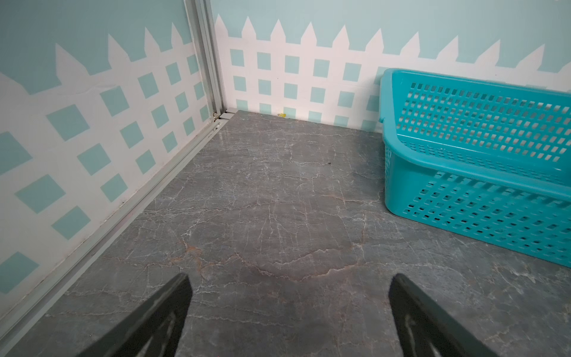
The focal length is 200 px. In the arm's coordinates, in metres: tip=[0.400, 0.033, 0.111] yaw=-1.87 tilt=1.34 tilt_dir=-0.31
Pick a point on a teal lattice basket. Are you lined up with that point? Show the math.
Teal lattice basket: pixel (463, 198)
Going straight down, the gripper lands at: (281, 345)
Offset right in the picture: about 0.173 m
Offset up in the picture: about 0.092 m
Picture right, in the arm's axes = (cos(yaw), sin(yaw)) = (cos(-1.87), sin(-1.87)) = (-0.295, -0.956)
Picture up, in the arm's axes = (-sin(yaw), cos(yaw)) = (0.956, -0.295)
Move = offset right * picture right + offset up * picture up = 0.173 * (-0.295, -0.956) + 0.092 * (0.956, -0.295) = (0.037, -0.193) m
Target = tip + move = (0.400, 0.033) + (0.037, -0.193) = (0.437, -0.160) m
Distance to move = sqrt(0.037^2 + (-0.193)^2) = 0.197 m
Lined up (within 0.02 m)? 0.197 >= 0.02, so no
